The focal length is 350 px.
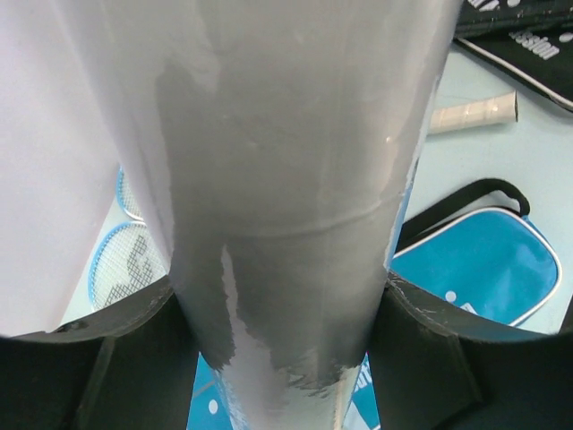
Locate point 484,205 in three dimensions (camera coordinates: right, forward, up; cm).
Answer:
(19.8, 35.2, 1.2)

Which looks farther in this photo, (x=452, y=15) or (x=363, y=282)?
(x=363, y=282)

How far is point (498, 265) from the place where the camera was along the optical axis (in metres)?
0.323

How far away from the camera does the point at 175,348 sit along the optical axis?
0.099 metres

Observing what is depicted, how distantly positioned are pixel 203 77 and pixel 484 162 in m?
0.385

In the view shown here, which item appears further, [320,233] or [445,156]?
[445,156]

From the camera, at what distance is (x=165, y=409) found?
0.296 ft

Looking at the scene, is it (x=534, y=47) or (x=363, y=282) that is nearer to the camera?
(x=363, y=282)

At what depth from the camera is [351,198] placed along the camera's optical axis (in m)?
0.065

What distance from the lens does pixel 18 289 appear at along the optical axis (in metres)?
0.602

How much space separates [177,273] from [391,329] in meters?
0.061

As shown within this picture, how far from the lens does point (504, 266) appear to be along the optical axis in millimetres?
321

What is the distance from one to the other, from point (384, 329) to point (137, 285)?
551 millimetres

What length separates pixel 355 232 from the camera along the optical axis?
0.233ft

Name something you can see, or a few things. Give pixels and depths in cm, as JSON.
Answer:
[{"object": "white tube", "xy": [286, 179], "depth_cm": 5.9}]

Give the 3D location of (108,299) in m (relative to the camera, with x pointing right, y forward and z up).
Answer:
(-0.314, 0.603, -0.142)

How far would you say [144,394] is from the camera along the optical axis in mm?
77

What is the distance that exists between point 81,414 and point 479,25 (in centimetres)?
46.7
